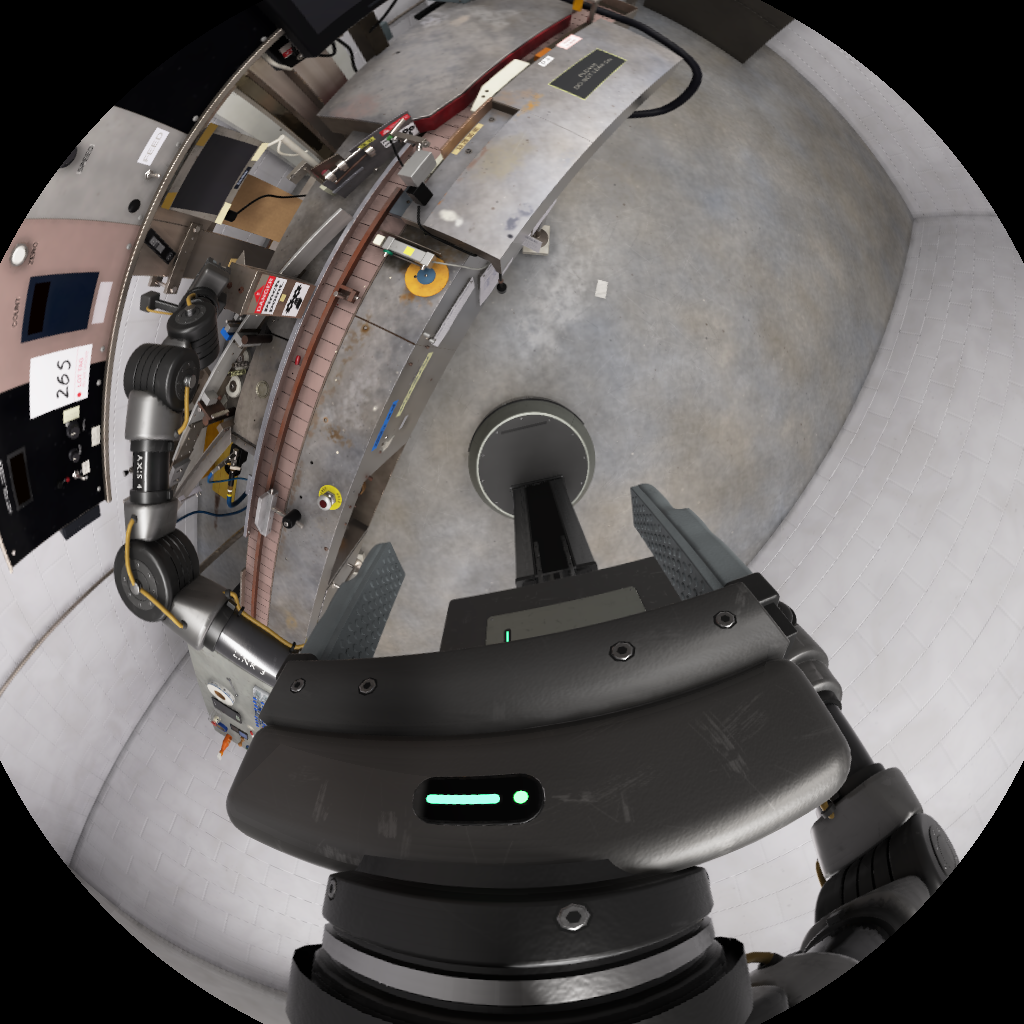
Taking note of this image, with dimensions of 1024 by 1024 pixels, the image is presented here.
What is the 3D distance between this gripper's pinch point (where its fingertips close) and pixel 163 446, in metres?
0.404

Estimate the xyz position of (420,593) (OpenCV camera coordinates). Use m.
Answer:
(-0.559, 0.498, 2.005)

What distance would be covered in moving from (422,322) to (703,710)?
72.1 centimetres

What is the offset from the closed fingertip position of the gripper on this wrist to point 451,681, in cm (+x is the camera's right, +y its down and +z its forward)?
(-1.1, 2.2, -9.4)

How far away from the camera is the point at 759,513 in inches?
70.85

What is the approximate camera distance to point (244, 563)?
192.8cm

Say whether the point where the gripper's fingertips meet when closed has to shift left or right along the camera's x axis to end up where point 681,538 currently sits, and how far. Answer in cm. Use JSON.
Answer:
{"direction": "right", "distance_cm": 5.5}

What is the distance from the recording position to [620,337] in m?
1.397

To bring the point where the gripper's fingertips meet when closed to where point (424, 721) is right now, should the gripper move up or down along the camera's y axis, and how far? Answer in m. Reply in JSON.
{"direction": "down", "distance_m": 0.026}

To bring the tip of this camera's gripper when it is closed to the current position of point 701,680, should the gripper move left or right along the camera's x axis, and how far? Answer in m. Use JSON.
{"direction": "right", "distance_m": 0.031}

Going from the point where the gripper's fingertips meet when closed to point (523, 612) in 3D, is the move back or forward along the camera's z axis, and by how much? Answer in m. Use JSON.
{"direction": "forward", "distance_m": 0.316}

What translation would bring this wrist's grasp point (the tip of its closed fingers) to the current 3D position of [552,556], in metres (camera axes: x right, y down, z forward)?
(0.110, 0.111, 0.769)

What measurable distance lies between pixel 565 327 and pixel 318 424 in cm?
116.7

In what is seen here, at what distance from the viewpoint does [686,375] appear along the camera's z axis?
4.800 feet

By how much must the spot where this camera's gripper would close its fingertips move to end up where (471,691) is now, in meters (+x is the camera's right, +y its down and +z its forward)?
(-0.007, 0.022, -0.097)

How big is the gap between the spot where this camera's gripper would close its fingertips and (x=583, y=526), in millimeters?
1710

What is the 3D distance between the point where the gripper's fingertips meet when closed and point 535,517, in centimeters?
100.3

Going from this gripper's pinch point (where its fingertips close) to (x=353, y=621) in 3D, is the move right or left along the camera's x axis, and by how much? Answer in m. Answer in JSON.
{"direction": "left", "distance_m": 0.055}

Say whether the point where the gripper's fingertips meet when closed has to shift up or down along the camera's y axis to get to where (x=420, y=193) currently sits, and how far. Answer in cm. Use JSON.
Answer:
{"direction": "up", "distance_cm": 55.1}

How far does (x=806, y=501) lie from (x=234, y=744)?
185.73 inches
